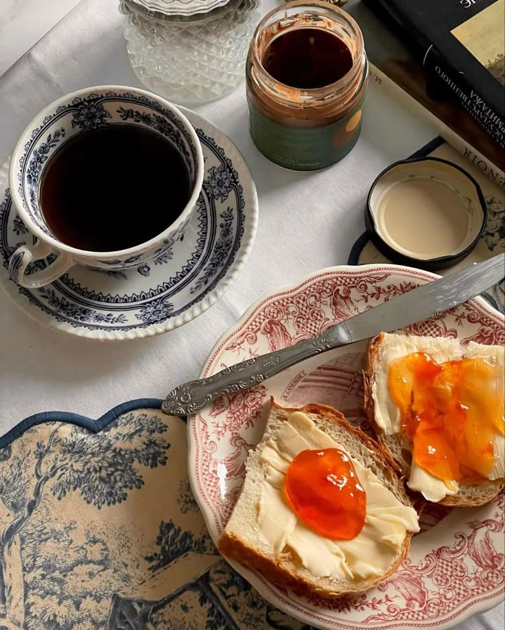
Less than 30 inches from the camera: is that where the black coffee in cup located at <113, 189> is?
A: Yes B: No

A

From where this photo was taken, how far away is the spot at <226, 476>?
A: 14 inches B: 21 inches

B

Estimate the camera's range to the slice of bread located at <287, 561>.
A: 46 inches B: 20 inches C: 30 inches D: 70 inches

B

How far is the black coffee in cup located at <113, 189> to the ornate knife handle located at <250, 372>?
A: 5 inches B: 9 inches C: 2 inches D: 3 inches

A

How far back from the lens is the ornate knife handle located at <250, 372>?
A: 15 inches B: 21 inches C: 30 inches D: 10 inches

B

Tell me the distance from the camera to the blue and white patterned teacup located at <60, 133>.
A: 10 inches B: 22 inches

B

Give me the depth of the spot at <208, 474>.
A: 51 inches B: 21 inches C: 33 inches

B

